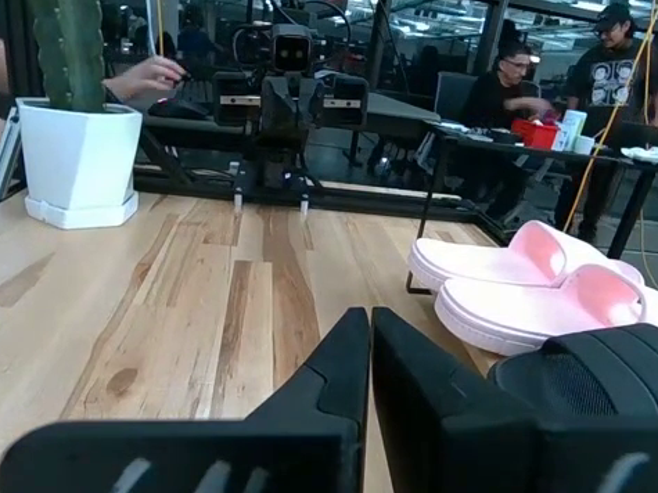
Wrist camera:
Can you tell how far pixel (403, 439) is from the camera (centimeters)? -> Its depth is about 7.6 centimeters.
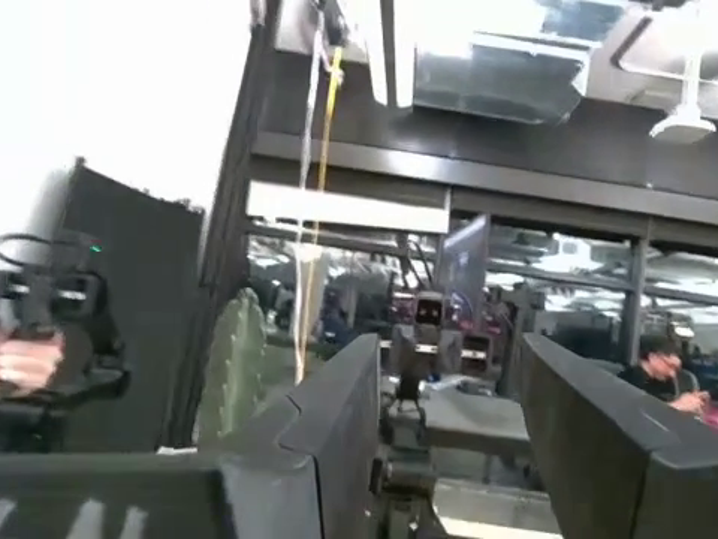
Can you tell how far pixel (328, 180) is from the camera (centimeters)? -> Its depth is about 401.9 centimeters.
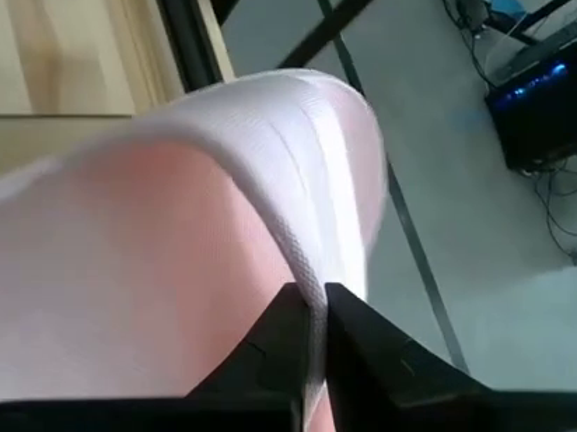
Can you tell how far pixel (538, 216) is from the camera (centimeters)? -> Its depth is about 247.1 centimeters.
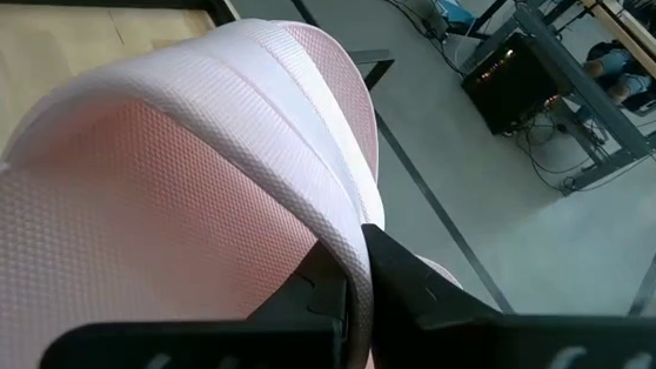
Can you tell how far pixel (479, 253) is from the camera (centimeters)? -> Its depth is about 191.5 centimeters.
